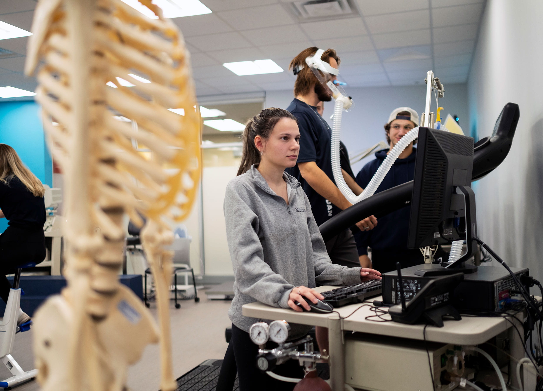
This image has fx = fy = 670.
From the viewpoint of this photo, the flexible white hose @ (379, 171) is 9.9 feet away.
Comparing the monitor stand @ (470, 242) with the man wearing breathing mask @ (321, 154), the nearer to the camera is the monitor stand.
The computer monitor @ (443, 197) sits 7.3 feet from the camera.
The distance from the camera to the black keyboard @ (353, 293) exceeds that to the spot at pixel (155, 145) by 3.0 feet.
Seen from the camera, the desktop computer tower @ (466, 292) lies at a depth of 7.1 feet.
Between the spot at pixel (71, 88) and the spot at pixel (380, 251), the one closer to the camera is the spot at pixel (71, 88).
